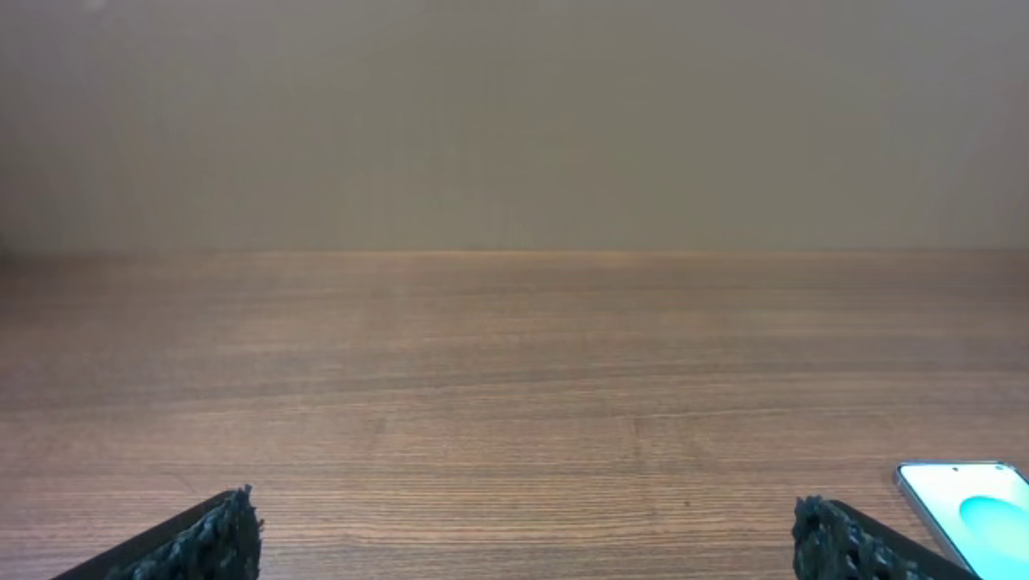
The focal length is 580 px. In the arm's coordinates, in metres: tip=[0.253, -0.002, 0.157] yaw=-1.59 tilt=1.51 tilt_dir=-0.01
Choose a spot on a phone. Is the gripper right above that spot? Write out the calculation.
Phone: pixel (1003, 532)
Spot straight below the gripper: below the picture
Gap right in the picture ≈ 0.242 m
Gap up in the picture ≈ 0.141 m
Picture right, in the arm's axes = (cos(yaw), sin(yaw)) = (cos(-1.59), sin(-1.59)) = (-0.019, -1.000)
Picture up, in the arm's axes = (-sin(yaw), cos(yaw)) = (1.000, -0.019)
Move = gap right × picture right + gap up × picture up = 0.242 × (-0.019, -1.000) + 0.141 × (1.000, -0.019) = (0.136, -0.245) m
Target = tip + move = (0.253, -0.002) + (0.136, -0.245) = (0.389, -0.247) m
Distance to move = √(0.136² + (-0.245)²) = 0.280 m
Lined up (within 0.02 m)? 0.280 ≥ 0.02, so no
